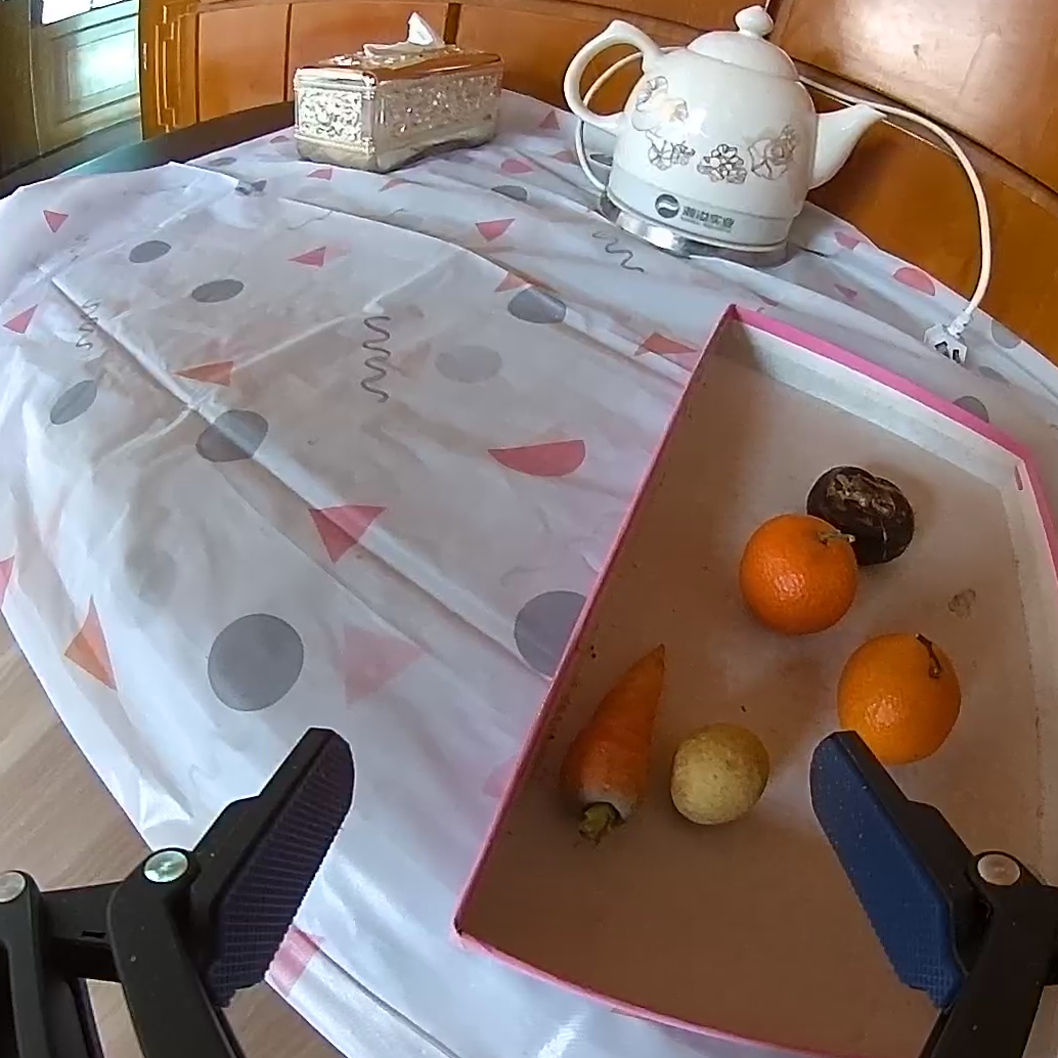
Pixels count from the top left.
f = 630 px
Which is closer to where the photo was taken from, the white kettle or the pink-rimmed tray? The pink-rimmed tray
Checking: how far is the yellow round fruit at (719, 773) from my camera right now? 0.147 m
Could you tell me the width of the carrot? 0.019 m
Any idea how far the white kettle at (709, 143) is from the dark fruit at (863, 501)? 0.287 m
I'd like to know the distance between the pink-rimmed tray at (1020, 597) and the silver tissue box at (397, 102). 0.562 m
